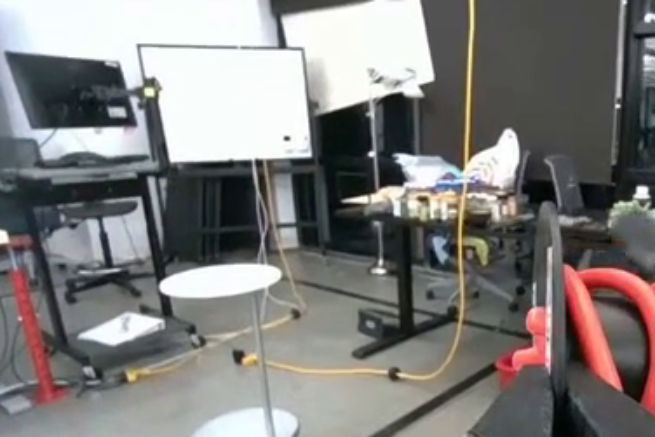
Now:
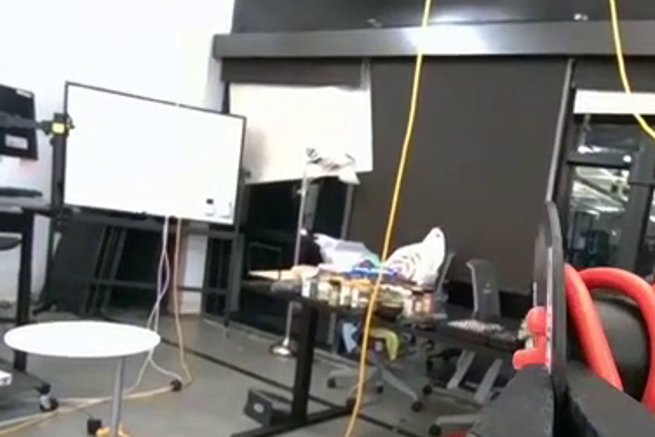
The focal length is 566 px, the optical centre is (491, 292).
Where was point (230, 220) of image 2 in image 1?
[309, 153]
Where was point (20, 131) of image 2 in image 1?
[117, 101]
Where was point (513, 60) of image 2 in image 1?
out of view
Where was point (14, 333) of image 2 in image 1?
[165, 282]
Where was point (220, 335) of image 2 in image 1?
[321, 264]
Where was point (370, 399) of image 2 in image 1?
[469, 305]
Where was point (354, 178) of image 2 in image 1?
[418, 91]
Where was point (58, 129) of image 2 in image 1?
[149, 93]
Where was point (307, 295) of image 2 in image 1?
[399, 214]
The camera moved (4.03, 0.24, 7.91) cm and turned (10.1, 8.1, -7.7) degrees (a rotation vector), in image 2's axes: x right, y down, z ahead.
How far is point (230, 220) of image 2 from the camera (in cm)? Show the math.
In image 1: (309, 153)
Lens distortion: small
Corrected for the turn = (309, 153) rotated by (-10.1, -8.1, 7.7) degrees = (238, 222)
Shift in x = 238 − 230 = 8 px, too small to triangulate
Depth ≈ 456.3 cm
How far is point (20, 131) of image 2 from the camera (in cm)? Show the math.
In image 1: (117, 101)
Lens distortion: too large to triangulate
Depth ≈ 263.6 cm
